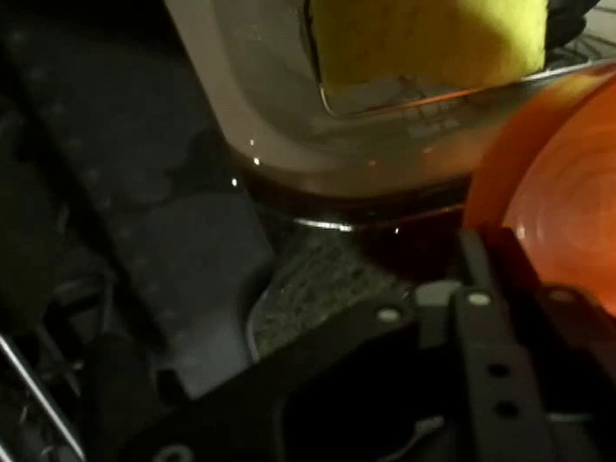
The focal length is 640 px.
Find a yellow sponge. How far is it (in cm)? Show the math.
Pixel: (426, 1)
Edge pixels: (310, 6), (546, 6)
Size in the image = 546 − 310 = 236 px
Actual size ≈ 11.5 cm
Depth = focal length × actual size ÷ size in the image = 640 × 11.5 ÷ 236 = 31.2 cm
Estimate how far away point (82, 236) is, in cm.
23.9
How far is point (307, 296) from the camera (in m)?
0.30
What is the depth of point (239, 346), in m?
0.27
